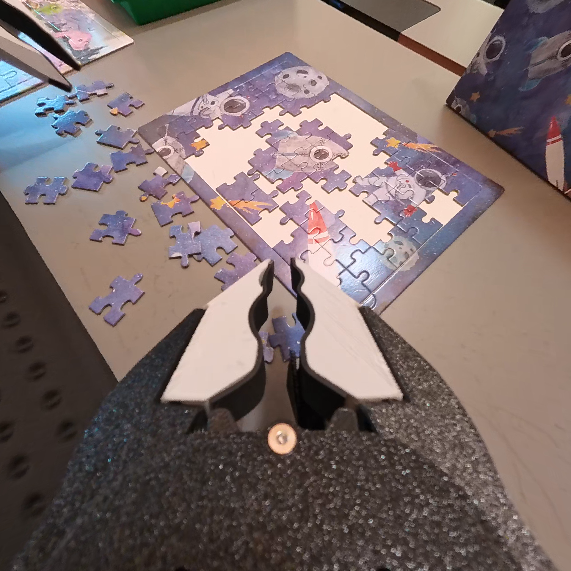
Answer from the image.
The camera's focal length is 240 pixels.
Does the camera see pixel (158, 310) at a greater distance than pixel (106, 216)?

no

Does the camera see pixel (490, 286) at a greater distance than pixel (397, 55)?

no

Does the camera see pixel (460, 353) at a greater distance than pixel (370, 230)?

no

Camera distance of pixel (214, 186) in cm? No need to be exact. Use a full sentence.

From the viewpoint of this photo, pixel (214, 186) is 23 centimetres away.

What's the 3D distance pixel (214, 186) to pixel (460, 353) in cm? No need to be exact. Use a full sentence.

The actual distance between pixel (214, 186) and pixel (460, 353) is close to 24 centimetres.

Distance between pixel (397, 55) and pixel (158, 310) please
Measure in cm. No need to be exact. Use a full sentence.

The distance of pixel (397, 55) from pixel (158, 310) is about 41 centimetres.

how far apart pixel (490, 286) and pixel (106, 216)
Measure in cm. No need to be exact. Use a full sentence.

Measured point to point, pixel (490, 286) and pixel (106, 216) are 32 centimetres apart.

